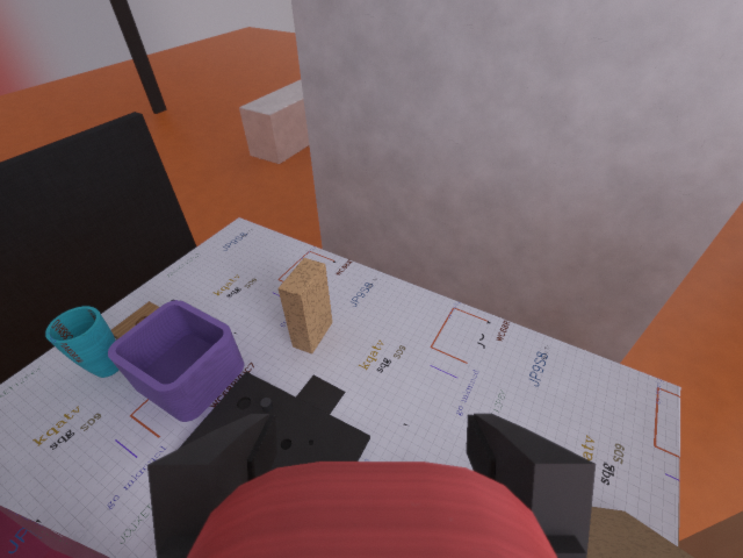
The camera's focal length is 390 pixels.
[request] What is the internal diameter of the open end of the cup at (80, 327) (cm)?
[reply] 4 centimetres
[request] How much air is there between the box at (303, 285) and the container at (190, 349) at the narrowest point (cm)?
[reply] 6 centimetres
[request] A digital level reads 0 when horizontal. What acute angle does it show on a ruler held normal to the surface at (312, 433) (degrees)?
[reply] 90°
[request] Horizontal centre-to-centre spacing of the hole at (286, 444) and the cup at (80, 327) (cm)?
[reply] 25 centimetres
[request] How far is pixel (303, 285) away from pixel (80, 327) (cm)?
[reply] 26 centimetres
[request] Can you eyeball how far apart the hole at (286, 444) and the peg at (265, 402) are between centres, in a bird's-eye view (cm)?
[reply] 5 centimetres
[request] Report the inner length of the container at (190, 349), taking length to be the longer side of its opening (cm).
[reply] 9 centimetres
